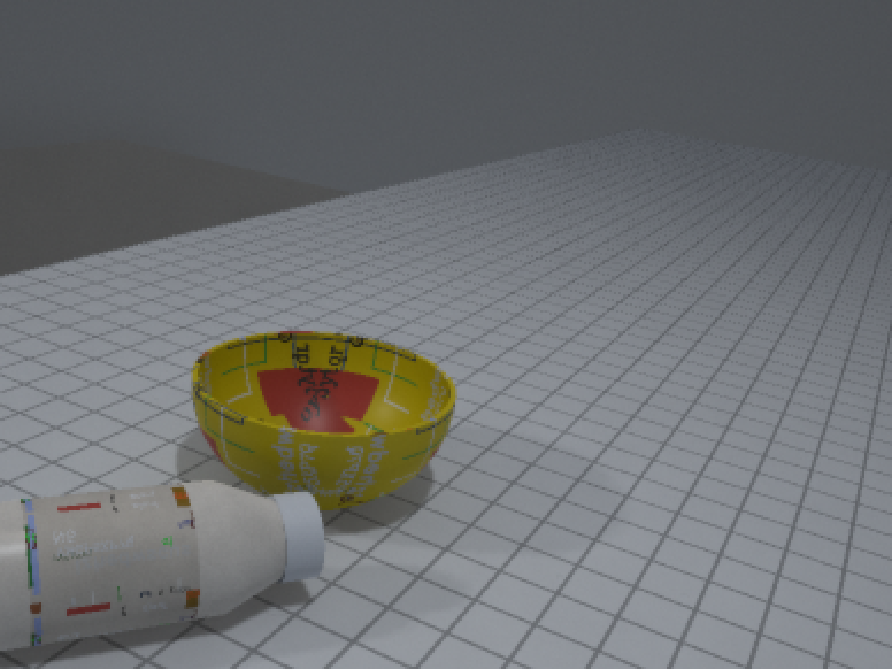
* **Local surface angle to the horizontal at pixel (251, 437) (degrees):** 85
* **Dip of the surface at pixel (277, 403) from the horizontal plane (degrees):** 53
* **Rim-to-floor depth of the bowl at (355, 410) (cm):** 4.9
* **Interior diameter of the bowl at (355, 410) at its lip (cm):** 10.3
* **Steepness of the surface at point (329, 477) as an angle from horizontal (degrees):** 70
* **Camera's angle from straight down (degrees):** 71
